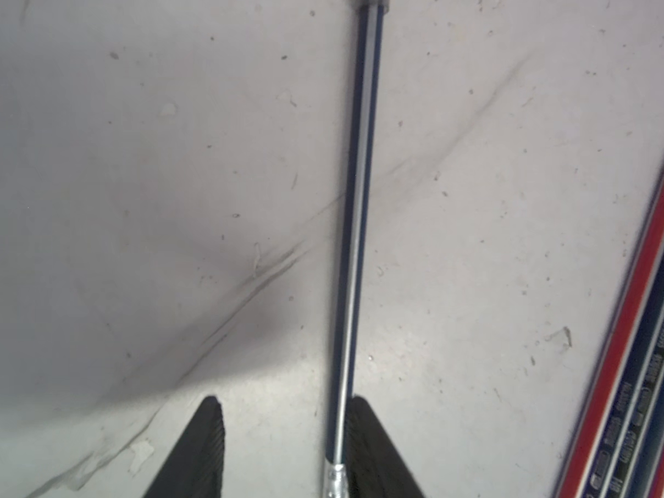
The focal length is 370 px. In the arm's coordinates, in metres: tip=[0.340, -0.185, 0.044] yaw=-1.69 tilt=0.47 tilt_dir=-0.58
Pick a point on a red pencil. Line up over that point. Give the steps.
Red pencil: at (604, 386)
Spot straight below the gripper: (272, 368)
Gap right in the picture: about 0.136 m
Gap up in the picture: about -0.020 m
Picture right, in the arm's axes = (cos(yaw), sin(yaw)) = (cos(-1.69), sin(-1.69)) = (-0.119, -0.993)
Picture up, in the arm's axes = (-sin(yaw), cos(yaw)) = (0.993, -0.119)
Move = gap right * picture right + gap up * picture up = 0.136 * (-0.119, -0.993) + (-0.020) * (0.993, -0.119) = (-0.036, -0.133) m
New position = tip + move = (0.340, -0.185) + (-0.036, -0.133) = (0.304, -0.318) m
Length of the move = sqrt((-0.036)^2 + (-0.133)^2) = 0.138 m
Lined up to begin with (within 0.02 m)? 0.138 >= 0.02, so no
